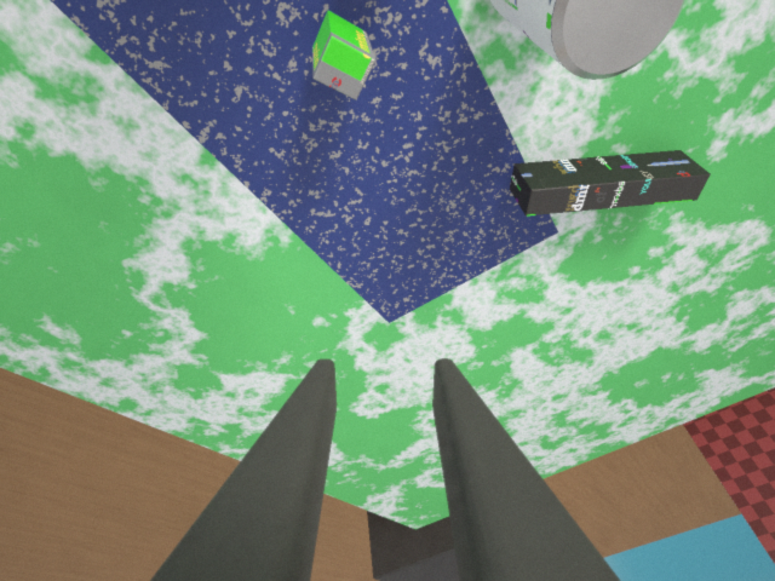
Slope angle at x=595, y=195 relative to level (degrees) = 0
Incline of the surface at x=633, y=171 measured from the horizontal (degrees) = 90
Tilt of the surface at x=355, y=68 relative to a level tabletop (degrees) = 0
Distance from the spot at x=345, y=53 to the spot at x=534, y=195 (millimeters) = 191
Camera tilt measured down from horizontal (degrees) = 46
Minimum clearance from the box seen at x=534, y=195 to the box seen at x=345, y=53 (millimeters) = 165
